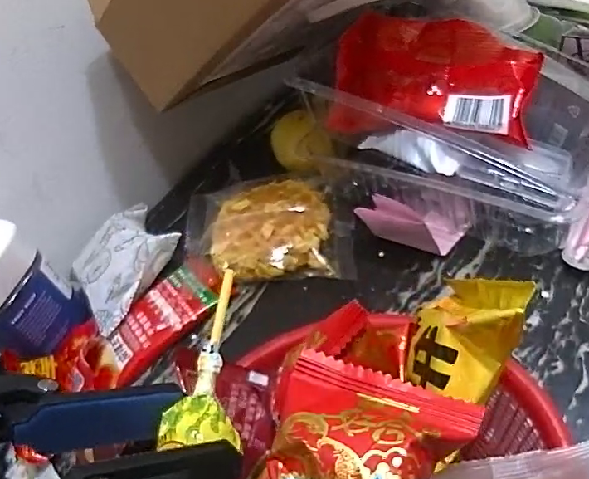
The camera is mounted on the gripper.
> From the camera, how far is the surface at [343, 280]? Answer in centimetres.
Roughly 32.5 centimetres.
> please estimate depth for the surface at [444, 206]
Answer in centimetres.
Roughly 30.8 centimetres.
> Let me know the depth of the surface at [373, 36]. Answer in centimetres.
Roughly 33.9 centimetres.
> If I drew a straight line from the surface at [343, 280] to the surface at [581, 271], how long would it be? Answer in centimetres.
Roughly 15.1 centimetres.
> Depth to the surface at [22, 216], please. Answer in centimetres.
Roughly 37.8 centimetres.
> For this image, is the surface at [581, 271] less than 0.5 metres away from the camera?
Yes.
